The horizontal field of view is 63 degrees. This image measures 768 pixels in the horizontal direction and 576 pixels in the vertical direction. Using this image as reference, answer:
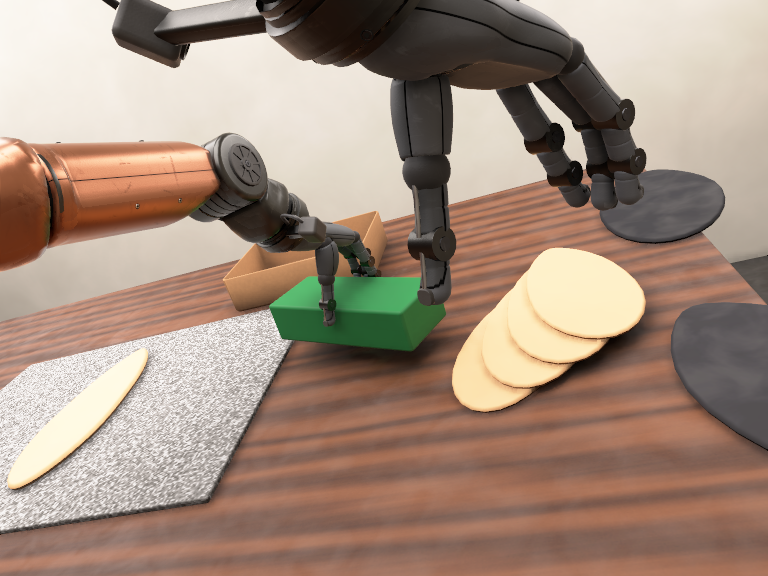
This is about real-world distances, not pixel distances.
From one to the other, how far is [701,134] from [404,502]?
1.93 meters

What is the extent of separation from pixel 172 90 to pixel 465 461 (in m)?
2.03

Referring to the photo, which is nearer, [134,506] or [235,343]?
[134,506]

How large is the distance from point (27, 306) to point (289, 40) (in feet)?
9.55

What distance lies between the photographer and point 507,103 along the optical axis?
0.28 metres

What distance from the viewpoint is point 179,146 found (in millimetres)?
529

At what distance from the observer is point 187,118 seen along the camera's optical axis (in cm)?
222.8

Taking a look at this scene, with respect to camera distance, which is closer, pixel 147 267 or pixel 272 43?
pixel 272 43

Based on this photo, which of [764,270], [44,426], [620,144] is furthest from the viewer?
[764,270]

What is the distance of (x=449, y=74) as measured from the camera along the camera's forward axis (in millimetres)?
241

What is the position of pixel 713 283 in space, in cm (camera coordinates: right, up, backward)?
(34.2, 0.5, -65.0)

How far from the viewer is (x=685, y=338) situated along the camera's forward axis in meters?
0.57

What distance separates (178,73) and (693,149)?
5.721ft

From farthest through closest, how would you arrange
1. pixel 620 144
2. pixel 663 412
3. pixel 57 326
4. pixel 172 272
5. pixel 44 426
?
pixel 172 272 > pixel 57 326 > pixel 44 426 > pixel 663 412 > pixel 620 144

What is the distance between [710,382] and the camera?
0.50m

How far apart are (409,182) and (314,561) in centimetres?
34.3

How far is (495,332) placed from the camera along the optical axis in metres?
0.68

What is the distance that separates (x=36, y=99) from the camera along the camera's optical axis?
227.6 centimetres

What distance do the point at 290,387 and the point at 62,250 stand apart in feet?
7.15

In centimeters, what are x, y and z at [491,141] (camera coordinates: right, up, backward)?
(36.3, 49.4, -211.3)

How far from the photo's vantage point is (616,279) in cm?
67.2

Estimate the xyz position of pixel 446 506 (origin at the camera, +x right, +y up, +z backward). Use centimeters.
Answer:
(4.8, -16.8, -48.2)

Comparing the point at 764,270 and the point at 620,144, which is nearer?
the point at 620,144
